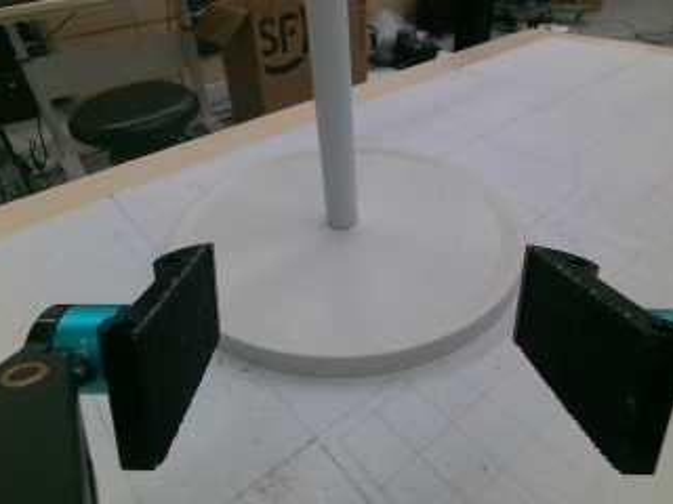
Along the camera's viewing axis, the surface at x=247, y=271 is 24.6 centimetres out.
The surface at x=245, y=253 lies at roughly 25.9 centimetres from the camera.
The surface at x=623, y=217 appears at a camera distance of 28.8 centimetres.
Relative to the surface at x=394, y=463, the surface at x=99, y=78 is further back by 154.7 centimetres.
